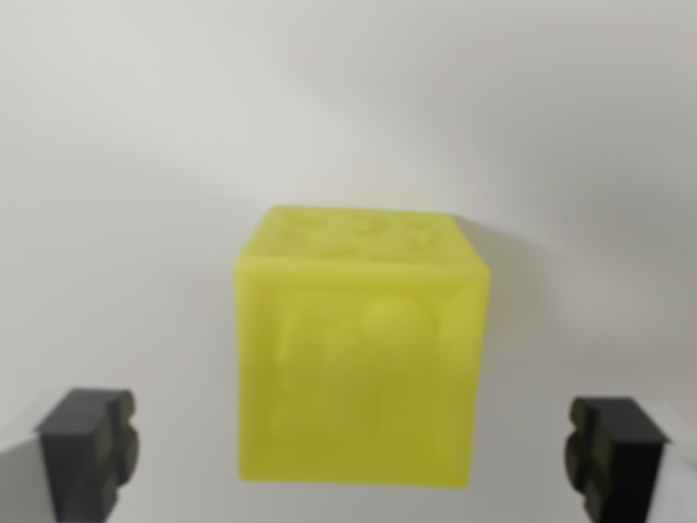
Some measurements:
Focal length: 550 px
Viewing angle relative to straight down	16°
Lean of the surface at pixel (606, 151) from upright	90°
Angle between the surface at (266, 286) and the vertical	85°
